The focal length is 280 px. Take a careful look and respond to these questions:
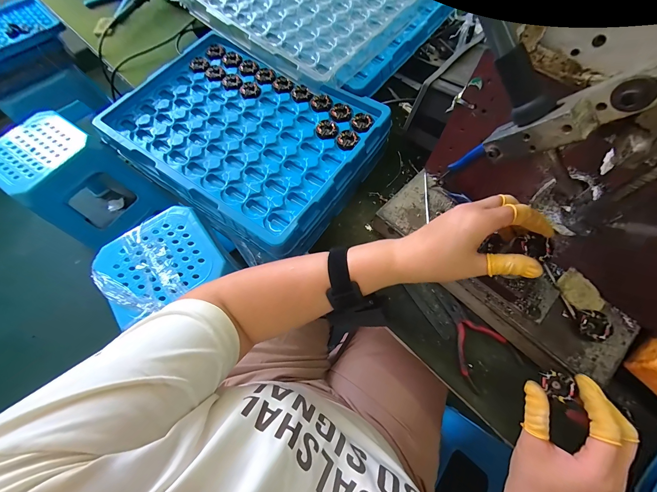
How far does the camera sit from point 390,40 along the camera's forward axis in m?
0.435

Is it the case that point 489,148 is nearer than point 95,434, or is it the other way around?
point 95,434

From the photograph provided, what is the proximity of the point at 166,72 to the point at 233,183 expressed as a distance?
25.7cm

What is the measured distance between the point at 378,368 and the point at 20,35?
5.071 feet

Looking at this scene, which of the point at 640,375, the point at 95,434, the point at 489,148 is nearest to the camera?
the point at 95,434

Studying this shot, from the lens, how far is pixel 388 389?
1.446ft

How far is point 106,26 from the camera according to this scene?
1.968 feet

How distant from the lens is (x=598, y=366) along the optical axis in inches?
11.18

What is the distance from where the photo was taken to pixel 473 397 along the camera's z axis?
0.319m

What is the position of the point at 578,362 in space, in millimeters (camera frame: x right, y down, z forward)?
(257, 120, 286)

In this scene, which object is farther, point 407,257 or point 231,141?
point 231,141

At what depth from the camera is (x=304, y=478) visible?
0.217 metres

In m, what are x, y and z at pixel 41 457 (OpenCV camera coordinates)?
(-0.147, 0.108, 0.142)

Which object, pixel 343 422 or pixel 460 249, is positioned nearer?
pixel 460 249

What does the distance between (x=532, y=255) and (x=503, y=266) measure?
0.032 m

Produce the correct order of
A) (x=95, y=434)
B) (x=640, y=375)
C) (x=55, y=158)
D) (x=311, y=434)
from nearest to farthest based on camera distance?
1. (x=95, y=434)
2. (x=311, y=434)
3. (x=640, y=375)
4. (x=55, y=158)

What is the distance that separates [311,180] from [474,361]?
309 millimetres

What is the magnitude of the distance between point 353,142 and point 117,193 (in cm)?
145.3

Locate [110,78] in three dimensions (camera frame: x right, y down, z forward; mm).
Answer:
(-459, -354, 586)

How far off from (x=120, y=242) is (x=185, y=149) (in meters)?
0.502

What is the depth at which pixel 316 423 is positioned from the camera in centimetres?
26.6

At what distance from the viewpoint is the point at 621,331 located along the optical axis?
296 millimetres

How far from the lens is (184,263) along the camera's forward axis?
0.730 m
